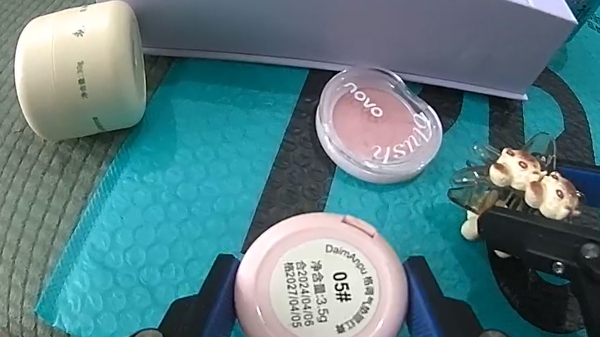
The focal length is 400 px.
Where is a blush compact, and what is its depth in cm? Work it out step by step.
Pixel: (377, 125)
Endpoints: (327, 83), (421, 172)
Size in pixels = √((421 − 327)² + (172 − 83)²) = 129 px
Actual size ≈ 5.7 cm
Distance from the camera = focal length × actual size ÷ size in pixels = 400 × 5.7 ÷ 129 = 17.7 cm
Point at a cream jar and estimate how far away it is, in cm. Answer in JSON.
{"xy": [82, 77], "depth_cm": 12.5}
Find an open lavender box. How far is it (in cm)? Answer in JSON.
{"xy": [327, 28], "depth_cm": 16.6}
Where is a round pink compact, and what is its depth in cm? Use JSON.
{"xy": [320, 302], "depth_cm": 10.0}
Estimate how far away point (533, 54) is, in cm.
17.1
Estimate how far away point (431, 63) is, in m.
0.183
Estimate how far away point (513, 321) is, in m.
0.147
